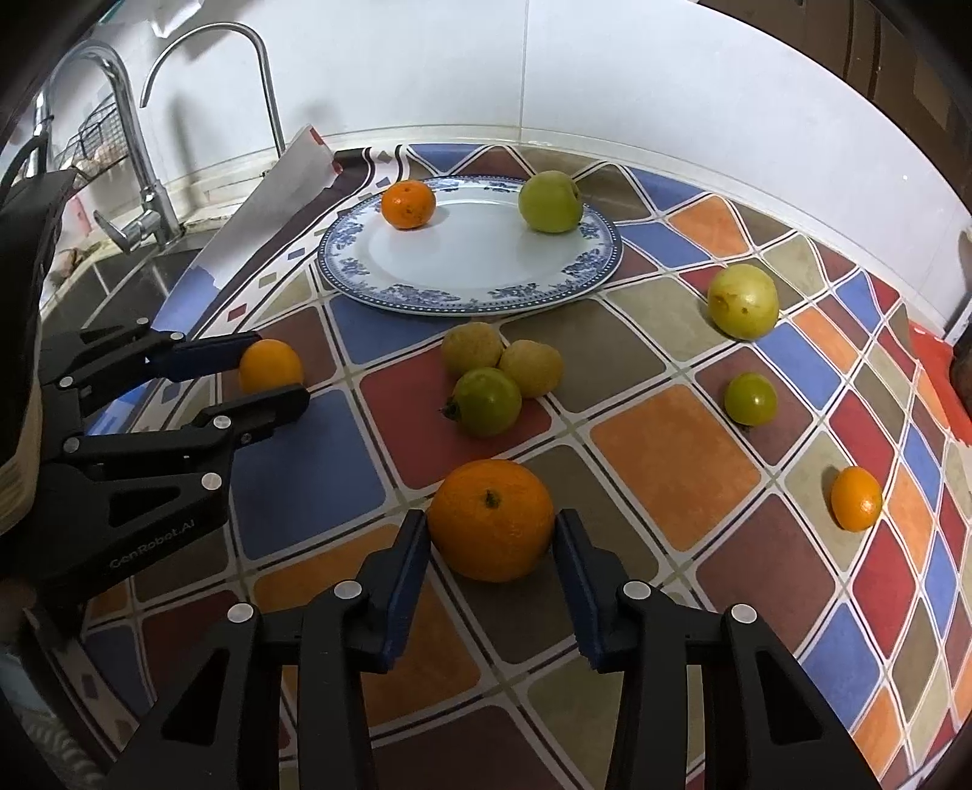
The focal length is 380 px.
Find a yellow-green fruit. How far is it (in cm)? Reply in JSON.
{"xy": [531, 363], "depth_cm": 15.6}
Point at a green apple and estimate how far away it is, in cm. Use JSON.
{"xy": [551, 206], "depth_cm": 23.1}
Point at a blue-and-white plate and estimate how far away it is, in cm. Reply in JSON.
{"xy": [477, 259], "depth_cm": 23.4}
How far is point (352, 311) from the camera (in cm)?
20.5
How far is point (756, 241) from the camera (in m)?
0.278
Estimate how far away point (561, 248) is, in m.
0.240
